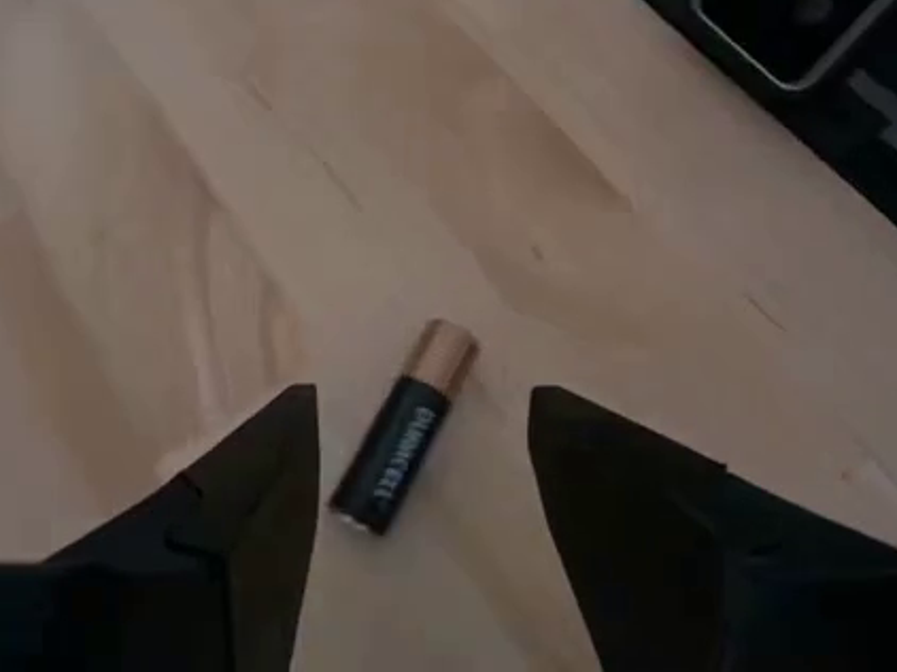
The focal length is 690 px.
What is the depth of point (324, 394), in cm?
16.0
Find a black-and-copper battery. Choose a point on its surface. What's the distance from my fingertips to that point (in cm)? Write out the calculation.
Where the fingertips would meet: pixel (425, 416), depth ≈ 11.0 cm
Black-and-copper battery: pixel (400, 451), depth ≈ 15.0 cm
Forward = object depth − fingertip depth = 15.0 − 11.0 = 4.0 cm
Right of the fingertips ≈ -0.2 cm
Down from the fingertips ≈ 1.5 cm
Straight-line distance = √(forward² + right² + down²) = √(4.0² + (-0.2)² + 1.5²) = 4.3 cm
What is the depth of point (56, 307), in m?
0.17
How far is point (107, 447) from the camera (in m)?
0.15
